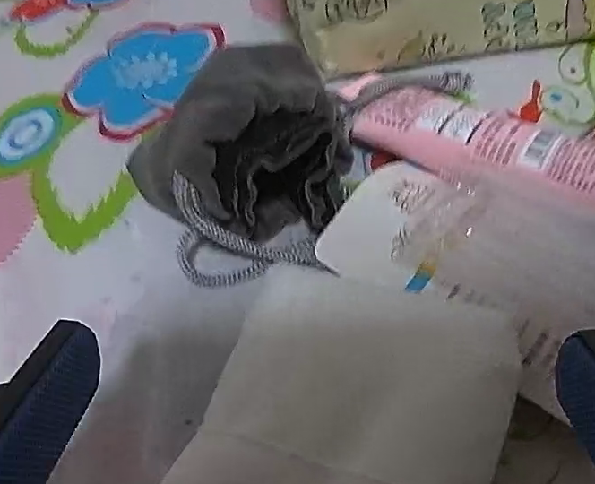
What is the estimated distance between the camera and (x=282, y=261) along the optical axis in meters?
0.179

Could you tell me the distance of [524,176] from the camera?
16.3 centimetres

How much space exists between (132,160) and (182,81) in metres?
0.069

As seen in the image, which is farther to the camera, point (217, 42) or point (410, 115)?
point (217, 42)

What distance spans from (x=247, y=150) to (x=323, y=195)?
0.032m

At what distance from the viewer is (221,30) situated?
0.268 meters

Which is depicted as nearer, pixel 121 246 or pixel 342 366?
pixel 342 366

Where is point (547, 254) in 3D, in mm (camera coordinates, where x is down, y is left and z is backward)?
(6, -75, -155)

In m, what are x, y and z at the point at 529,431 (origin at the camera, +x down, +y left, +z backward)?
(0.054, -0.063, -0.137)

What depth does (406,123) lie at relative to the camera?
18.8 centimetres

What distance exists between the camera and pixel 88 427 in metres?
0.152

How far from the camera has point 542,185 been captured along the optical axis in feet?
0.525

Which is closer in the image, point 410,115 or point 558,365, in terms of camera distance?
point 558,365

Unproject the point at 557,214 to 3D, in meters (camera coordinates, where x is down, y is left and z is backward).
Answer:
(-0.007, -0.079, -0.156)

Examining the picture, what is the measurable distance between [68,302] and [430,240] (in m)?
0.122

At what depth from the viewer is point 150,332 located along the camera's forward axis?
17.0 centimetres

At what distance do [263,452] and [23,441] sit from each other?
0.062 m

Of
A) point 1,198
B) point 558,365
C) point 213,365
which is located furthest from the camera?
point 1,198

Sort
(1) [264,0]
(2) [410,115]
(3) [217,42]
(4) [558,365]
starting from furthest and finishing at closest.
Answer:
(1) [264,0] > (3) [217,42] > (2) [410,115] > (4) [558,365]

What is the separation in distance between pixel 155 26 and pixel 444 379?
0.787ft

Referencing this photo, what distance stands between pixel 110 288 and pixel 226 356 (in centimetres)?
4.9

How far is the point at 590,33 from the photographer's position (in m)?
0.225

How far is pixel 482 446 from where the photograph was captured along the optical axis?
12.0 cm
